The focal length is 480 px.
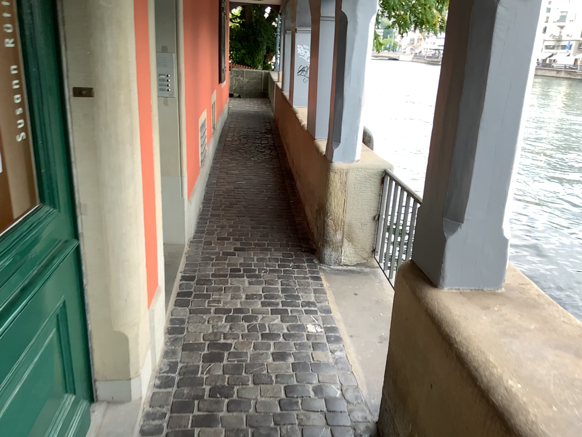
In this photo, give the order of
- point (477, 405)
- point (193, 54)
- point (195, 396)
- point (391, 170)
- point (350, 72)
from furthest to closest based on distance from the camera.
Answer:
point (193, 54) > point (391, 170) > point (350, 72) > point (195, 396) > point (477, 405)

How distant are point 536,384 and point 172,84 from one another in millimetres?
2532

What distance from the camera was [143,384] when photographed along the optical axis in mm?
2088

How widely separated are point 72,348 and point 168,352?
78cm

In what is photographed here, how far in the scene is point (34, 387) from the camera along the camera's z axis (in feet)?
4.41

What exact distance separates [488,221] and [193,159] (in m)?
2.82

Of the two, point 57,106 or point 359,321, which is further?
point 359,321

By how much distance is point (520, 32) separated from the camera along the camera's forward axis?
1.33 metres

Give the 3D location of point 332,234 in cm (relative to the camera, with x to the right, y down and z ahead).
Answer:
(33, 11, 349)

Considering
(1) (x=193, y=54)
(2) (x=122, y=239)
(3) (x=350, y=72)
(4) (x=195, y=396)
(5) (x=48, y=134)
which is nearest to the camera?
(5) (x=48, y=134)

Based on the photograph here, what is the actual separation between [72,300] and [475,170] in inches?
54.5

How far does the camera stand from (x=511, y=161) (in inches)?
57.7

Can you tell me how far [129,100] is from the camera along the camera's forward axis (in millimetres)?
1676

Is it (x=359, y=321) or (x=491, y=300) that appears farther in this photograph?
(x=359, y=321)

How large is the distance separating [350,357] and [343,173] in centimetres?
134

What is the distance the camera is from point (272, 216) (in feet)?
14.6

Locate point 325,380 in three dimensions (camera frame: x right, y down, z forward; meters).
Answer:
(0.18, 0.75, 2.26)

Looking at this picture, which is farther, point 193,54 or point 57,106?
point 193,54

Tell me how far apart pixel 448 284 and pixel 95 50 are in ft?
4.51

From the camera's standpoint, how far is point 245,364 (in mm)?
2338

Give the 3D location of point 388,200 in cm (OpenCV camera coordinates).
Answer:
(70, -13, 329)

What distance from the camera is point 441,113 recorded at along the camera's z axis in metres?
1.52

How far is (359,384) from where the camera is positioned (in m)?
2.25
